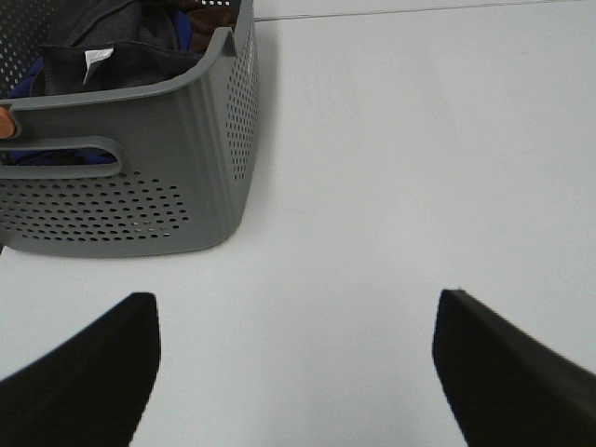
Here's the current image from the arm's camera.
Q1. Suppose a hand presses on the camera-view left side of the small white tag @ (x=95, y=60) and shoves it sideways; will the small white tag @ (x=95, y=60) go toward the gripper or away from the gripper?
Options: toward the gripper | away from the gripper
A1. toward the gripper

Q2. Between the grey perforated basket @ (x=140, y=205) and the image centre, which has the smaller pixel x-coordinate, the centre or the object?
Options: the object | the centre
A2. the object

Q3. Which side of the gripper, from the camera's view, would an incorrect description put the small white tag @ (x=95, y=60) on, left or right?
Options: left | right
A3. right

